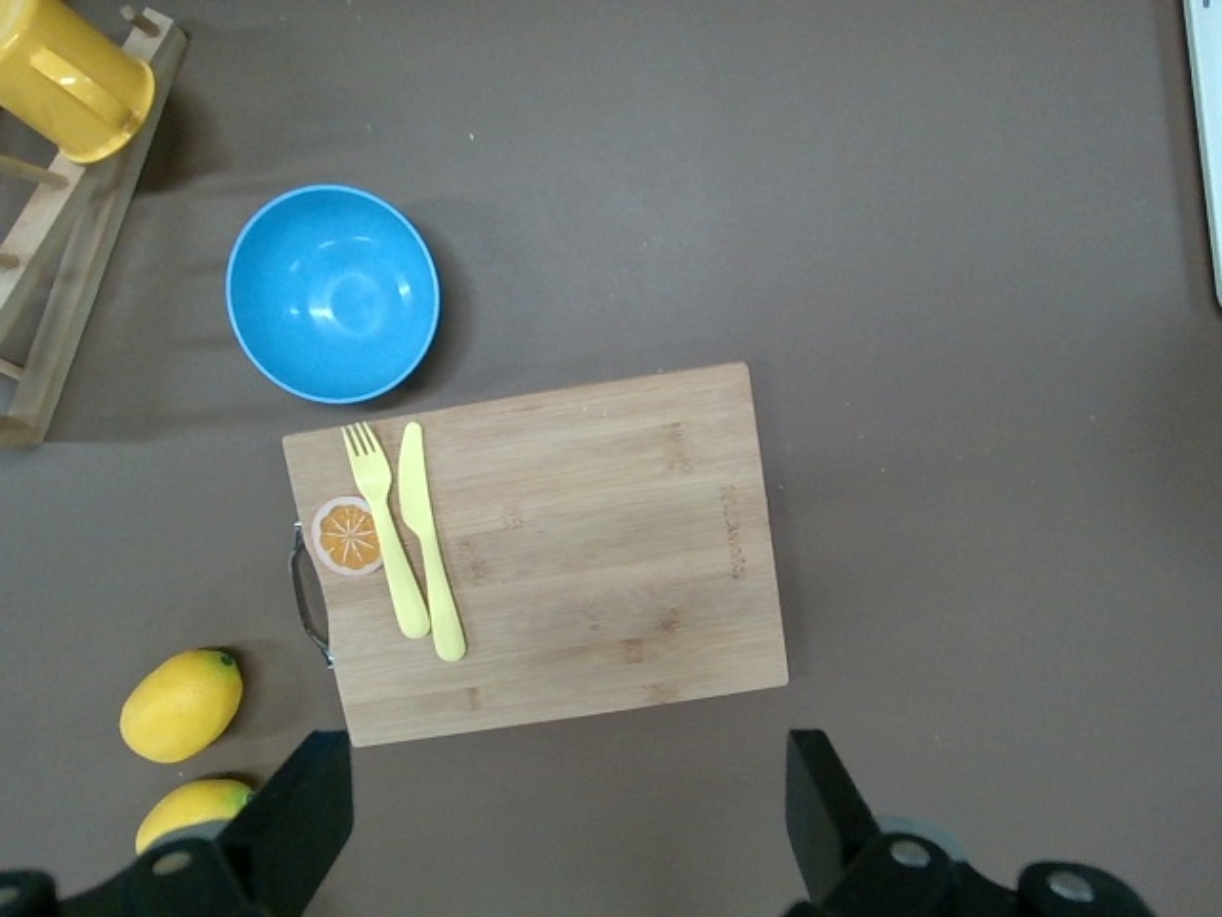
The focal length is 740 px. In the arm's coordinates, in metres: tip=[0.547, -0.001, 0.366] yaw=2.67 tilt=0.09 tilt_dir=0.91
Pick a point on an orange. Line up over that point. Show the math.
Orange: pixel (346, 539)
Where the gripper would land: (611, 466)
Gap right in the picture ~ -0.187 m
Gap up in the picture ~ -0.047 m
Picture right, in the arm's axes = (cos(yaw), sin(yaw)) = (cos(2.67), sin(2.67)) = (-0.891, 0.454)
Picture up, in the arm's axes = (-sin(yaw), cos(yaw)) = (-0.454, -0.891)
Move = gap right * picture right + gap up * picture up = -0.187 * (-0.891, 0.454) + (-0.047) * (-0.454, -0.891) = (0.188, -0.043) m
Goal = tip + move = (0.547, -0.001) + (0.188, -0.043) = (0.735, -0.044) m
Length of the move = sqrt(0.188**2 + (-0.043)**2) = 0.193 m
Lined up to begin with (within 0.02 m)? 0.193 >= 0.02, so no
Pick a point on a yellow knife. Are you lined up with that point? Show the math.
Yellow knife: pixel (413, 476)
Where the gripper would land: (611, 466)
Gap right in the picture ~ -0.137 m
Gap up in the picture ~ -0.004 m
Picture right, in the arm's axes = (cos(yaw), sin(yaw)) = (cos(2.67), sin(2.67)) = (-0.891, 0.454)
Picture up, in the arm's axes = (-sin(yaw), cos(yaw)) = (-0.454, -0.891)
Move = gap right * picture right + gap up * picture up = -0.137 * (-0.891, 0.454) + (-0.004) * (-0.454, -0.891) = (0.124, -0.059) m
Goal = tip + move = (0.547, -0.001) + (0.124, -0.059) = (0.671, -0.060) m
Length of the move = sqrt(0.124**2 + (-0.059)**2) = 0.137 m
Lined up (within 0.02 m)? 0.137 >= 0.02, so no
